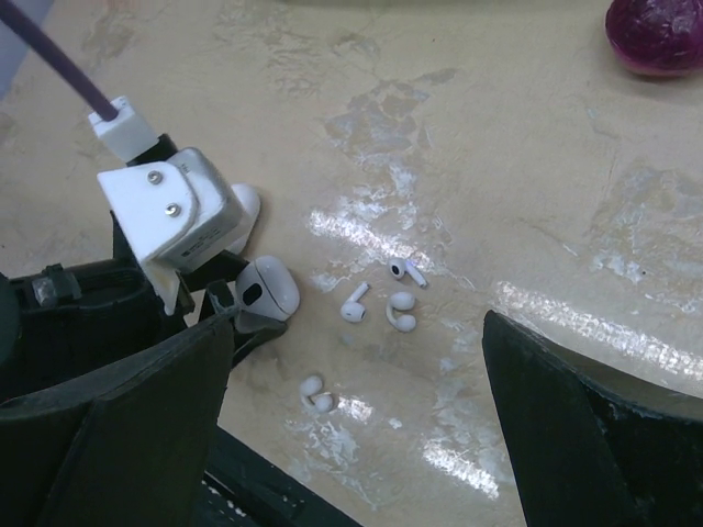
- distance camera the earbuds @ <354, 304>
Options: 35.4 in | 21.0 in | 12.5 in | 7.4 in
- 12.5 in
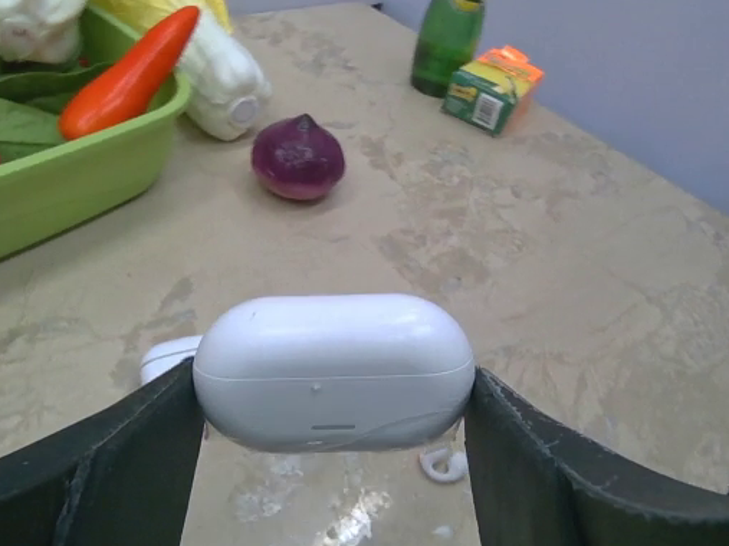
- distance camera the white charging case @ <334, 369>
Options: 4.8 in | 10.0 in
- 4.8 in
